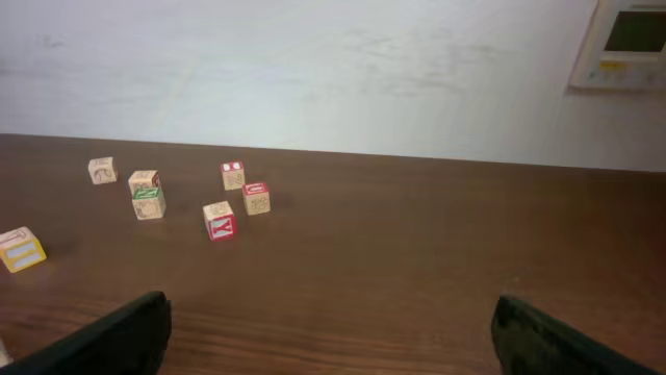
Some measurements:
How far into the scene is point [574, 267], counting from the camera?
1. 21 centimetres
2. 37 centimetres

2

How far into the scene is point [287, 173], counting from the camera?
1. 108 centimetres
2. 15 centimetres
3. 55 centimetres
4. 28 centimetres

3

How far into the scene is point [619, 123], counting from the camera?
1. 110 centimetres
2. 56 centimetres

2

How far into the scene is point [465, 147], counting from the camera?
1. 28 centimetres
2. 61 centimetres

2

